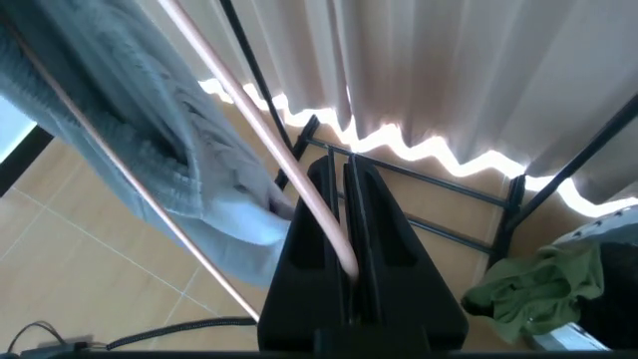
**Question:** I want to know how far the point at (579, 64) is from the point at (413, 205).
A) 1.28 metres
B) 0.87 metres
C) 0.59 metres
**Answer:** C

**Question:** How far is the point at (569, 24) from the point at (469, 242)?
A) 0.64 metres
B) 1.16 metres
**Answer:** A

**Question:** What is the distance between the camera and the point at (579, 64)?
A) 1.20 metres
B) 0.63 metres
C) 0.33 metres
**Answer:** B

**Question:** I'm trying to figure out if the point at (569, 24) or the point at (469, 242) is closer to the camera. Which?
A) the point at (469, 242)
B) the point at (569, 24)
**Answer:** B

**Question:** does the point at (437, 165) sit further than 0.73 metres away from the lens
A) No
B) Yes
**Answer:** B

**Question:** I want to know how far the point at (600, 66) is from the camera.
A) 0.61 metres
B) 2.38 metres
C) 1.21 metres
**Answer:** A

